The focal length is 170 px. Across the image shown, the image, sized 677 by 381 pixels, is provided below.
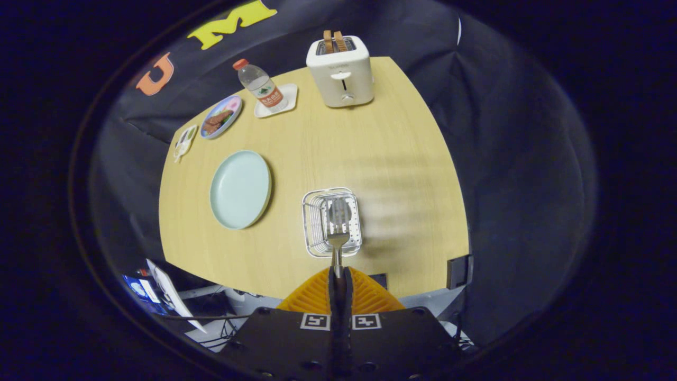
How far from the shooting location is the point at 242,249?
0.35 meters

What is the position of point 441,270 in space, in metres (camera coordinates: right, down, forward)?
(0.211, 0.188, 0.284)

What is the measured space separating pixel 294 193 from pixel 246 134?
27.2 cm

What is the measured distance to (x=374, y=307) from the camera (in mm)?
75

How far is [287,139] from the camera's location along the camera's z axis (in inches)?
15.19

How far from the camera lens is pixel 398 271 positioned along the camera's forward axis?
0.30 m

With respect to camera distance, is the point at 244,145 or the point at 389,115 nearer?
the point at 389,115

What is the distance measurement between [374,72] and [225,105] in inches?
22.30

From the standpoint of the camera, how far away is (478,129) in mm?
511

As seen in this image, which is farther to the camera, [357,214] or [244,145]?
[244,145]

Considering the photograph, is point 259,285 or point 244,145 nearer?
point 259,285

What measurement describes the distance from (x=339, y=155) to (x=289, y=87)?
34.2 cm

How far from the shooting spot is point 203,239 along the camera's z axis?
1.204 feet

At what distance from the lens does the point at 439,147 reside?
337mm

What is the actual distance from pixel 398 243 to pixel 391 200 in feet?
0.33

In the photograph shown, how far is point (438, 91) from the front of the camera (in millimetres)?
617

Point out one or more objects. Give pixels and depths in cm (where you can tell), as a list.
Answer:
- white toaster (340, 71): 24.1 cm
- metal fork (338, 225)
- wire cutlery holder (313, 223)
- wooden table (391, 159): 34.5 cm
- water bottle (259, 85)
- small dish (184, 141)

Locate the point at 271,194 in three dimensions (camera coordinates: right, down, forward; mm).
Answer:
(-163, 2, 363)
